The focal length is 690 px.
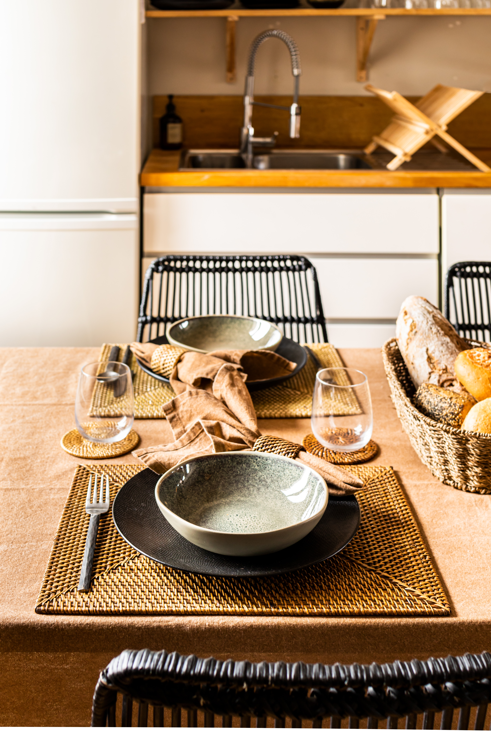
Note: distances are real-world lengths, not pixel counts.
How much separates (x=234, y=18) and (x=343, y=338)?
4.18 ft

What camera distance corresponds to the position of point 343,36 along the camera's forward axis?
9.43ft

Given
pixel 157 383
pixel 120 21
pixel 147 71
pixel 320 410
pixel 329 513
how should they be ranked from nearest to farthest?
pixel 329 513, pixel 320 410, pixel 157 383, pixel 120 21, pixel 147 71

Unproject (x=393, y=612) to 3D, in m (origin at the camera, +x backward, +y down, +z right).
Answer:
(-0.64, 0.23, 0.14)

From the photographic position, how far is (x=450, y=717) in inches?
17.5

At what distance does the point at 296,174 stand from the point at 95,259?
0.75 meters

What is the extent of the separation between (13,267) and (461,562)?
6.66ft

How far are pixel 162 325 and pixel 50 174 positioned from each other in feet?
2.16

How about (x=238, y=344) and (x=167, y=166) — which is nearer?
(x=238, y=344)

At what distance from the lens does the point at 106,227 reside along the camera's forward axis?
7.69 ft

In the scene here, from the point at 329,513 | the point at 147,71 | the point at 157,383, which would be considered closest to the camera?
the point at 329,513

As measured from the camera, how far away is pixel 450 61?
115 inches

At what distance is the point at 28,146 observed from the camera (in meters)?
2.29

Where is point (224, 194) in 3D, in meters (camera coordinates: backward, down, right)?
(-2.38, -0.60, -0.07)

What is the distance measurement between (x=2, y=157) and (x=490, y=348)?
1.83 meters

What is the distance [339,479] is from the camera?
2.56 feet

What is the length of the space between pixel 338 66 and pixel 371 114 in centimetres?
24

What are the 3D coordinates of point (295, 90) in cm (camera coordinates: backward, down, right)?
(-254, -103, 19)

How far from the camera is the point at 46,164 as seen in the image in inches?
90.6

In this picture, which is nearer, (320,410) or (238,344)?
(320,410)

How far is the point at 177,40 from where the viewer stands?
2877mm

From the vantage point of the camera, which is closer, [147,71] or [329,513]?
[329,513]

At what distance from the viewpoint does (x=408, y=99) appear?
2.96 metres
